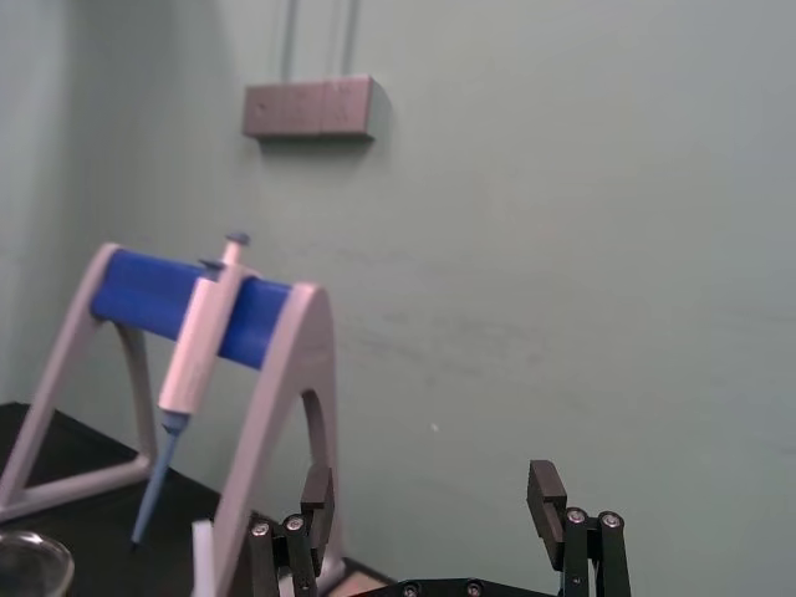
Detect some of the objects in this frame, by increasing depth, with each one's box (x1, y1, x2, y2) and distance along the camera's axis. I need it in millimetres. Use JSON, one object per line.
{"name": "blue white pipette stand", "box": [0, 238, 341, 596], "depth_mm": 351}
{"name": "white pipette", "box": [131, 234, 252, 551], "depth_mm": 371}
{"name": "electrical outlet box", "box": [243, 76, 381, 141], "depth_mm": 768}

